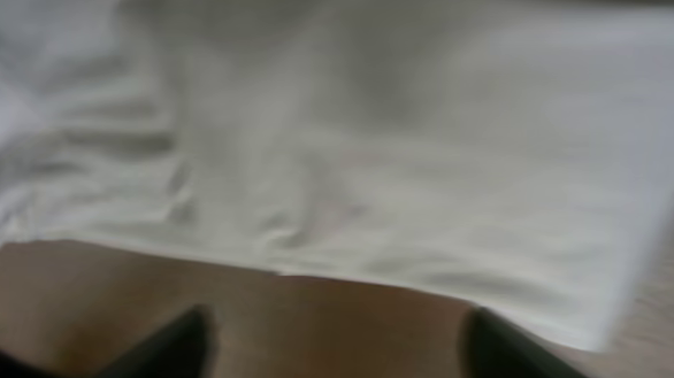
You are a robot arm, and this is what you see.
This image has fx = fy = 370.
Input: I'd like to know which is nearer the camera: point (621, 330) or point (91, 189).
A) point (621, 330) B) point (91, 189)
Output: A
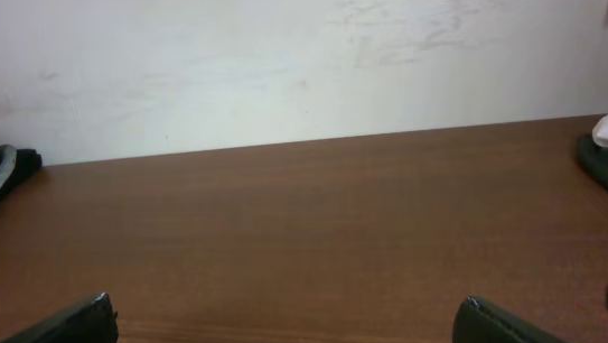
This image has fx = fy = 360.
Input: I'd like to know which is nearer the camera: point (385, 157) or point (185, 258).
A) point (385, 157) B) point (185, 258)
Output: B
